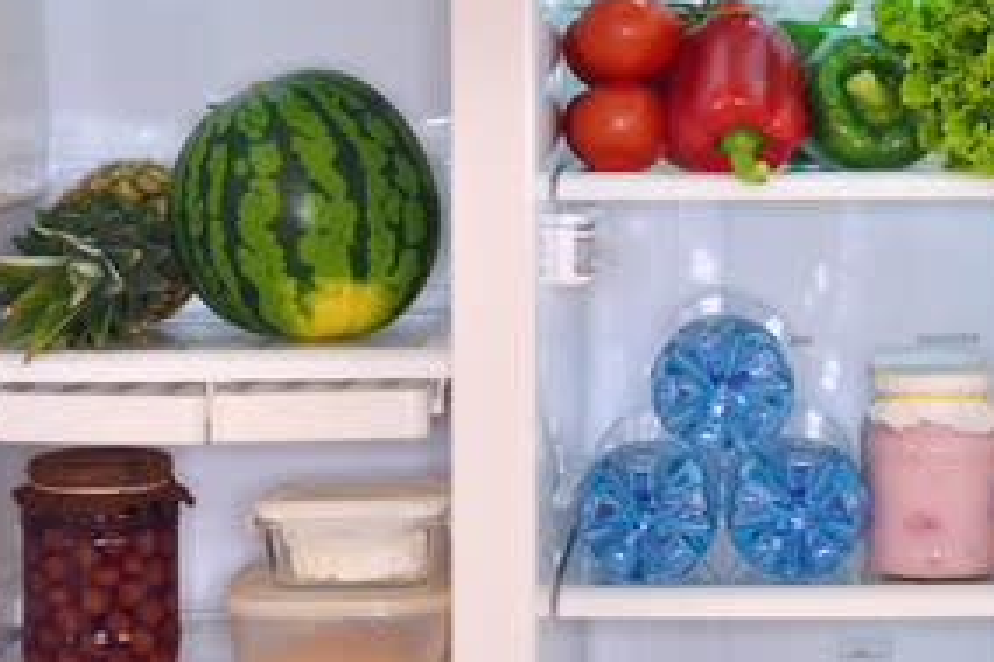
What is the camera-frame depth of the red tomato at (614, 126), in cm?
269.9
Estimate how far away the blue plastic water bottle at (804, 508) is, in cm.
273.4
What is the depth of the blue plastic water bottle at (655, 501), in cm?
272.7
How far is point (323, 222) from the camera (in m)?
2.69
